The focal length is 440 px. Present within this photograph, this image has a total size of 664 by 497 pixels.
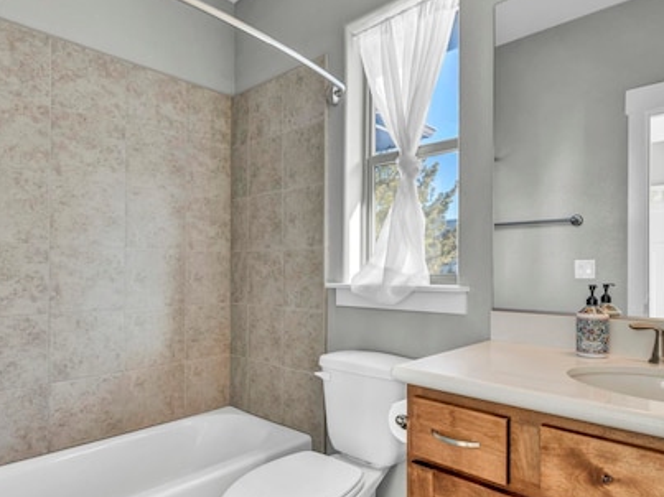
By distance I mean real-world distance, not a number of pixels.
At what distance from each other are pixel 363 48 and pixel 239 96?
0.90 m

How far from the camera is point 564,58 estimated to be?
1329 mm

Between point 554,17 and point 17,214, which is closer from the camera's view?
point 554,17

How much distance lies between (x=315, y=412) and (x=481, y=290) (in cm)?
102

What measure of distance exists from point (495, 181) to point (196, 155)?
163 centimetres

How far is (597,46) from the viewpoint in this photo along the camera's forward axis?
1.26 meters

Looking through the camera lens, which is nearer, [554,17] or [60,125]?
[554,17]

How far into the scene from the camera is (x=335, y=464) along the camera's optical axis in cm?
149

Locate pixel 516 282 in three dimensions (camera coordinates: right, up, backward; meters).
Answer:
(0.60, -0.11, -1.37)

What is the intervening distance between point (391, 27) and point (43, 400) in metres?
2.11

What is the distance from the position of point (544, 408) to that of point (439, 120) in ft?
4.33

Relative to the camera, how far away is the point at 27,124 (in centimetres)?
197

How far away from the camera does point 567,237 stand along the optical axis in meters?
1.26

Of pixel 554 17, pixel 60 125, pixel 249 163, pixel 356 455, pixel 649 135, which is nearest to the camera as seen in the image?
pixel 649 135

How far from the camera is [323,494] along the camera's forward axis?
4.22ft

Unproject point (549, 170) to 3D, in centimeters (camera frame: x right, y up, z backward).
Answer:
(67, 24, -132)

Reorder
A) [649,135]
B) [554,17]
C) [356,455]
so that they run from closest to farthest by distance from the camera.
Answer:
[649,135], [554,17], [356,455]

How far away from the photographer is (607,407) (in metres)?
0.69

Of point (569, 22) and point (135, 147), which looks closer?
point (569, 22)

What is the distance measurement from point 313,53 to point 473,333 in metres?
1.51

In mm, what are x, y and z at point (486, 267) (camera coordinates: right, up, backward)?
(533, -67, -1464)

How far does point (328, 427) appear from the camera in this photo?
172 centimetres

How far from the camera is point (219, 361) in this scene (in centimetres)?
249
